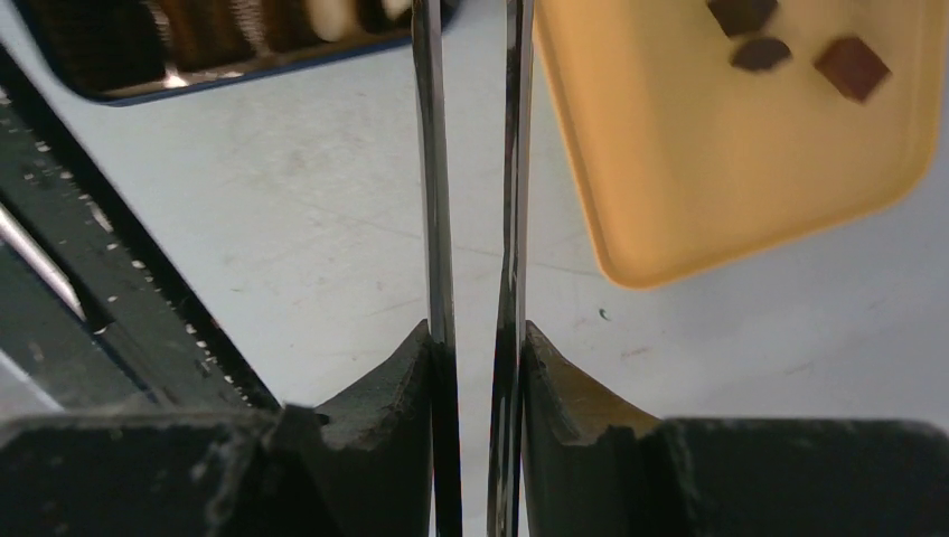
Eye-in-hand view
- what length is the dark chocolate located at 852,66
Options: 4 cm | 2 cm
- 4 cm
